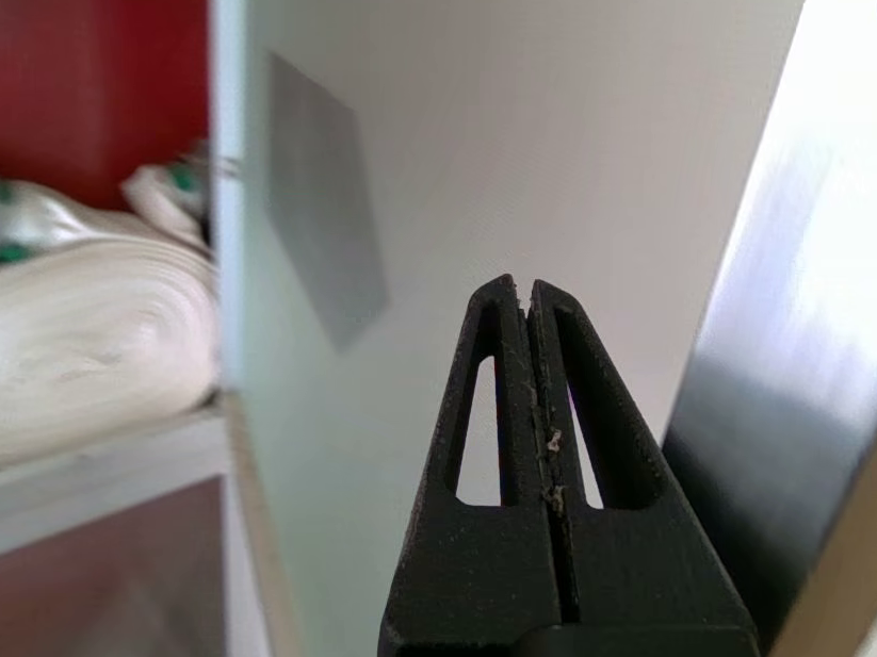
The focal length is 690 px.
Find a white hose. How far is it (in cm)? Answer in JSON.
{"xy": [48, 351], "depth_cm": 60.5}
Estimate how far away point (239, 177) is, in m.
0.623
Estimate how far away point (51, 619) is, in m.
0.675
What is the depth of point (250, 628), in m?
0.835
